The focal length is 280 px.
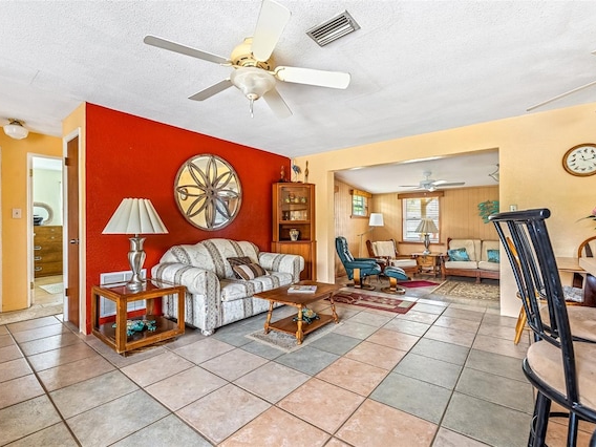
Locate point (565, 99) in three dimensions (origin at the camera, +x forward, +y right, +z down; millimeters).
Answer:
(2803, 2685, -1249)

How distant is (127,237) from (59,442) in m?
2.10

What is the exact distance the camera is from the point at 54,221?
6.99 meters

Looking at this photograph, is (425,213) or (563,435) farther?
(425,213)

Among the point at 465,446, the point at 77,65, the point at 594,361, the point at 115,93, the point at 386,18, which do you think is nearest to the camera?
the point at 594,361

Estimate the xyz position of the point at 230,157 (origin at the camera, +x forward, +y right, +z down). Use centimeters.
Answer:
(433, -102, -99)

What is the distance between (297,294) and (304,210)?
7.72ft

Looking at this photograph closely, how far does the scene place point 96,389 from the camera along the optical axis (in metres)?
1.92

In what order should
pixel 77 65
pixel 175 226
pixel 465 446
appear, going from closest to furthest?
pixel 465 446, pixel 77 65, pixel 175 226

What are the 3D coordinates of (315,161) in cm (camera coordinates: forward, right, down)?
(514, 32, -112)

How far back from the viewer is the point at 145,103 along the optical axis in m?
2.96

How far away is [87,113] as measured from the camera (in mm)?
2931

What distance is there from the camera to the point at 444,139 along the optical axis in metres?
3.72

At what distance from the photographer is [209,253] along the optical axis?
12.0 feet

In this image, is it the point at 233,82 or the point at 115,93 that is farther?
the point at 115,93

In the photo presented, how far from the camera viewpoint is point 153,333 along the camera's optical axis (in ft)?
8.76

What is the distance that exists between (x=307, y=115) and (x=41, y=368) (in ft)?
10.9

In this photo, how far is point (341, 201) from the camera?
21.6 ft

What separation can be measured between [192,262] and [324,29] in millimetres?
2725

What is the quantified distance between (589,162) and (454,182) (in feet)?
11.2

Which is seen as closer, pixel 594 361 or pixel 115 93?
pixel 594 361

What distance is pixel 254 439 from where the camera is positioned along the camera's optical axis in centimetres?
145

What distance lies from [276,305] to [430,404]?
2.22 metres
